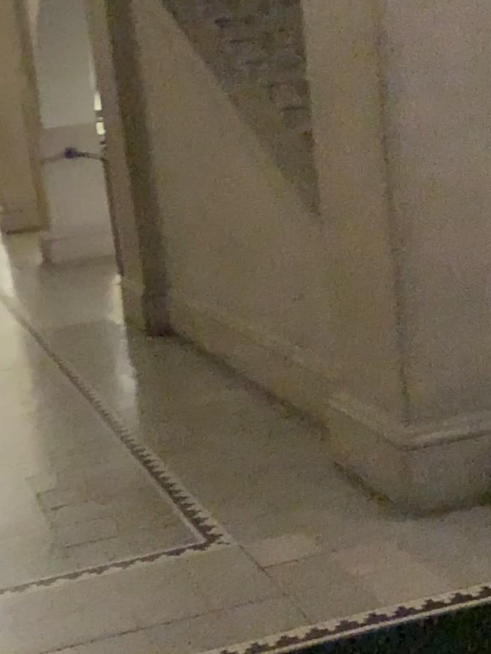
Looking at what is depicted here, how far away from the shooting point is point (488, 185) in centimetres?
356

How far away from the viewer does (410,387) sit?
143 inches

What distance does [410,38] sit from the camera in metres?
3.42

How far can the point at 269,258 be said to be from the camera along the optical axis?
4969 mm

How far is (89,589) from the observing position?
11.1ft

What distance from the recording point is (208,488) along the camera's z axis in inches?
163

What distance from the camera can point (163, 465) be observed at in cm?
441

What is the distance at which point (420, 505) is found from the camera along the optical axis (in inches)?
144

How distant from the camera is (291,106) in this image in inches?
183
